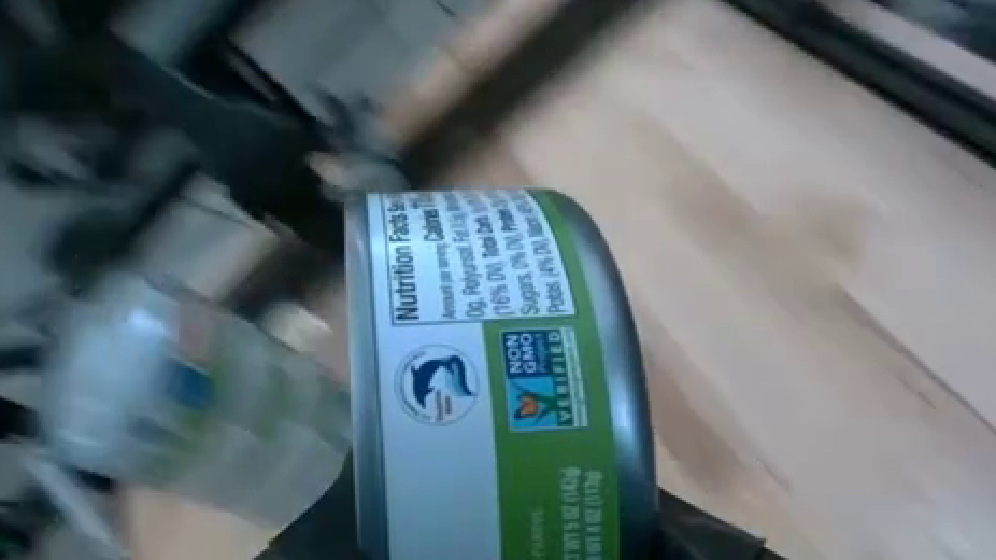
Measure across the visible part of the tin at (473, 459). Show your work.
True span: about 3.4 cm
Endpoints: (354, 468), (652, 448)
Apparent span = sqrt((652 - 354)^2 + (468 - 448)^2) = 299 px
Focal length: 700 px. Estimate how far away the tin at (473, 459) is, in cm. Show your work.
Distance from the camera = focal length * true span / apparent span = 700 * 3.4 / 299 = 8.0 cm
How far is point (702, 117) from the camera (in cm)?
49.5
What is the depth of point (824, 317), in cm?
38.8
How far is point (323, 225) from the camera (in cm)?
63.2
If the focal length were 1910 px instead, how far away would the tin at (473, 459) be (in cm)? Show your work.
Distance from the camera = focal length * true span / apparent span = 1910 * 3.4 / 299 = 21.7 cm
